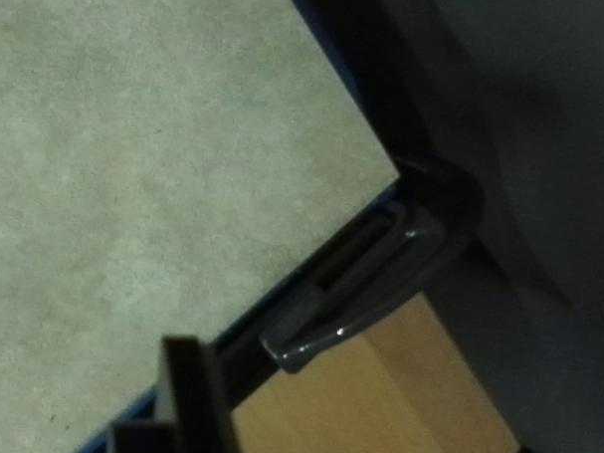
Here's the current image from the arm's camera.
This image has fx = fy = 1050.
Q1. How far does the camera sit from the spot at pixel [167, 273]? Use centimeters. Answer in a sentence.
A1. The depth of the spot at pixel [167, 273] is 40.8 centimeters.

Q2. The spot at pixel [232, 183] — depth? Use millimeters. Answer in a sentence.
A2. Relative to the camera, the spot at pixel [232, 183] sits at a depth of 412 millimeters.

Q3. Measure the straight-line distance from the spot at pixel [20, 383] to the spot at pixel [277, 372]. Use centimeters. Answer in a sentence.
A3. The distance separating the spot at pixel [20, 383] and the spot at pixel [277, 372] is roughly 10.0 centimeters.

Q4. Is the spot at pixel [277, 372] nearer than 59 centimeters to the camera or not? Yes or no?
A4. Yes

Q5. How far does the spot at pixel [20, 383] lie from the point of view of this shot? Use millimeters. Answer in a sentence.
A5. The distance between the lens and the spot at pixel [20, 383] is 389 millimeters.

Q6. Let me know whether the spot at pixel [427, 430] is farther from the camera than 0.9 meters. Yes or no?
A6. No

